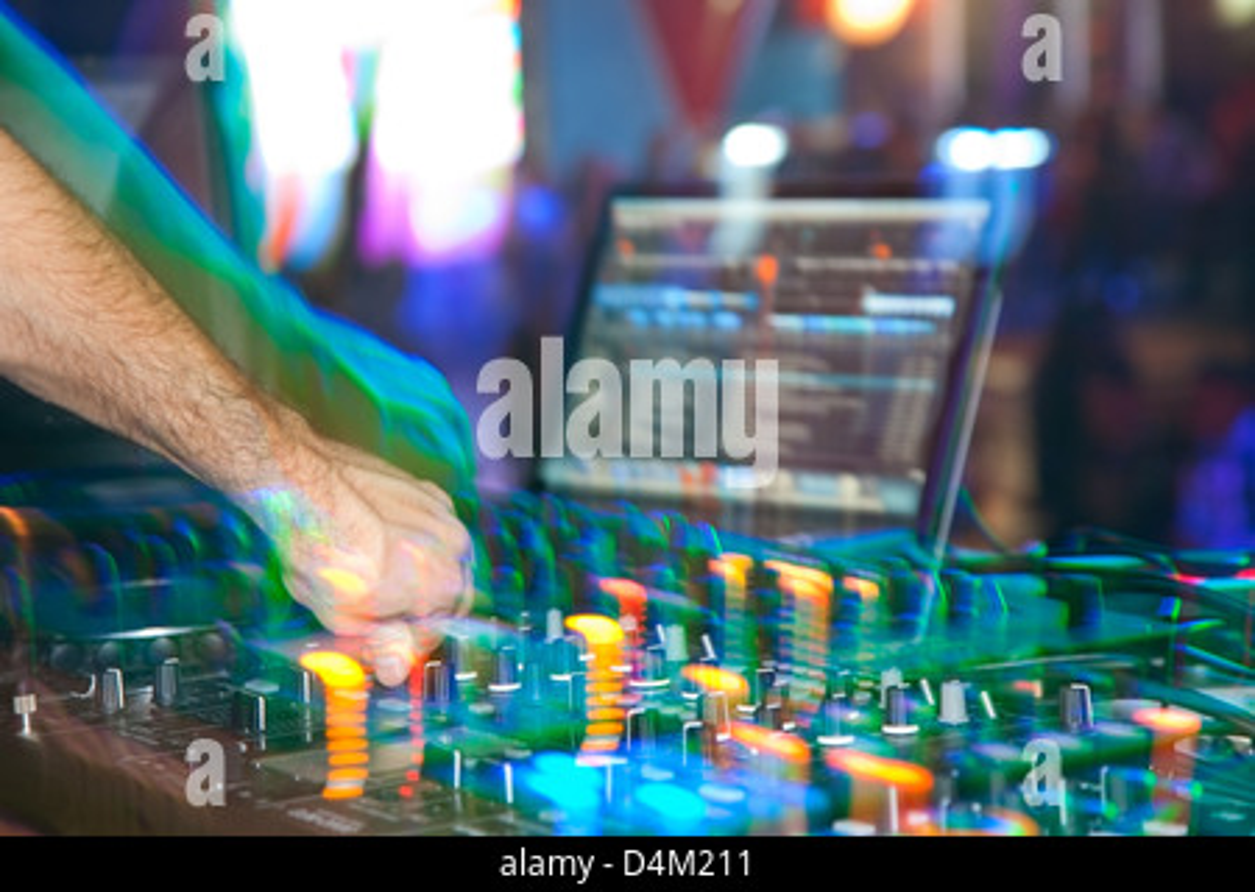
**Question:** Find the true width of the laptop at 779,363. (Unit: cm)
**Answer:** Around 32.0 cm.

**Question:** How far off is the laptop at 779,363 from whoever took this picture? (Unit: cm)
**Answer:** Around 215.5 cm.

